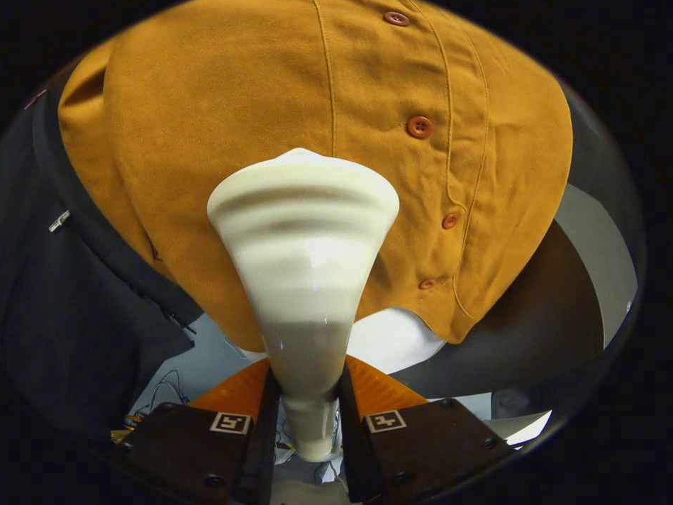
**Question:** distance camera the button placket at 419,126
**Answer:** Approximately 10.5 centimetres.

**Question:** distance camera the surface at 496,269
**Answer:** Approximately 18.6 centimetres.

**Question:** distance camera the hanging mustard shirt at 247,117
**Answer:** Approximately 9.3 centimetres.

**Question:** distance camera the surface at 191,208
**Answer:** Approximately 11.9 centimetres.

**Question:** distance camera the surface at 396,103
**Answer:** Approximately 9.5 centimetres.

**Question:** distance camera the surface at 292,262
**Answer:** Approximately 11.1 centimetres.

